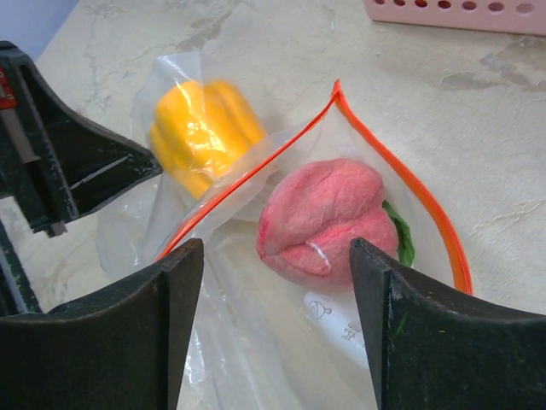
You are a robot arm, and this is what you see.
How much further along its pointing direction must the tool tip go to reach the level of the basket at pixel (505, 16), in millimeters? 132
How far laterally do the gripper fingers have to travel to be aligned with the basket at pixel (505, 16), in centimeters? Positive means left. -13.7
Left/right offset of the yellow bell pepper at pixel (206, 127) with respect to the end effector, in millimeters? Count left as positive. 44
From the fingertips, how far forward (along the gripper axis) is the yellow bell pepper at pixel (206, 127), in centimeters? 8.7
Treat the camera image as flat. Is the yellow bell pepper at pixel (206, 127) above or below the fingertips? above
